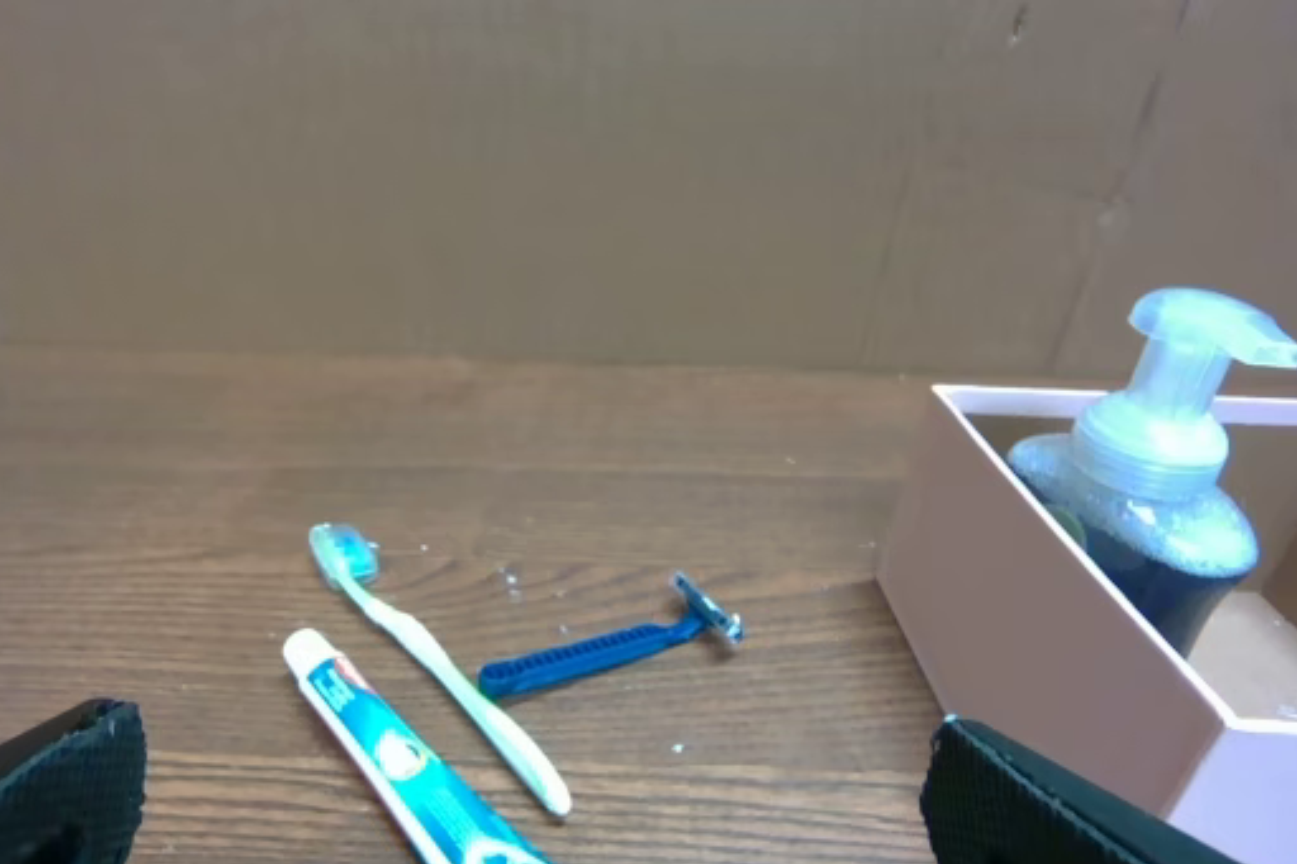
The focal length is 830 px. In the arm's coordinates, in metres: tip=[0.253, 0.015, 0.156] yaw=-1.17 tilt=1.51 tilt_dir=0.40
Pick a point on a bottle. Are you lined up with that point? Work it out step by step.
Bottle: at (1120, 477)
Going straight down, the gripper lands: below the picture
Offset right in the picture ≈ 0.192 m
Offset up in the picture ≈ 0.158 m
Picture right, in the arm's axes = (cos(yaw), sin(yaw)) = (cos(-1.17), sin(-1.17)) = (0.390, -0.921)
Picture up, in the arm's axes = (-sin(yaw), cos(yaw)) = (0.921, 0.390)
Move = offset right · picture right + offset up · picture up = 0.192 · (0.390, -0.921) + 0.158 · (0.921, 0.390) = (0.220, -0.115) m
New position = tip + move = (0.253, 0.015) + (0.220, -0.115) = (0.473, -0.100) m
Length of the move = √(0.220² + (-0.115)²) = 0.248 m
Lined up (within 0.02 m)? 0.248 ≥ 0.02, so no
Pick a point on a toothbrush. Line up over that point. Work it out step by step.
Toothbrush: at (350, 566)
Going straight down, the gripper lands: below the picture
Offset right in the picture ≈ -0.077 m
Offset up in the picture ≈ 0.240 m
Picture right, in the arm's axes = (cos(yaw), sin(yaw)) = (cos(-1.17), sin(-1.17)) = (0.390, -0.921)
Picture up, in the arm's axes = (-sin(yaw), cos(yaw)) = (0.921, 0.390)
Move = offset right · picture right + offset up · picture up = -0.077 · (0.390, -0.921) + 0.240 · (0.921, 0.390) = (0.191, 0.165) m
New position = tip + move = (0.253, 0.015) + (0.191, 0.165) = (0.444, 0.180) m
Length of the move = √(0.191² + 0.165²) = 0.252 m
Lined up before the move (within 0.02 m)? 0.252 ≥ 0.02, so no
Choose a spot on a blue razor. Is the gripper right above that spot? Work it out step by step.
Blue razor: at (530, 672)
Going straight down, the gripper lands: below the picture
Offset right in the picture ≈ 0.006 m
Offset up in the picture ≈ 0.173 m
Picture right, in the arm's axes = (cos(yaw), sin(yaw)) = (cos(-1.17), sin(-1.17)) = (0.390, -0.921)
Picture up, in the arm's axes = (-sin(yaw), cos(yaw)) = (0.921, 0.390)
Move = offset right · picture right + offset up · picture up = 0.006 · (0.390, -0.921) + 0.173 · (0.921, 0.390) = (0.162, 0.062) m
New position = tip + move = (0.253, 0.015) + (0.162, 0.062) = (0.415, 0.077) m
Length of the move = √(0.162² + 0.062²) = 0.173 m
Lined up (within 0.02 m)? 0.173 ≥ 0.02, so no
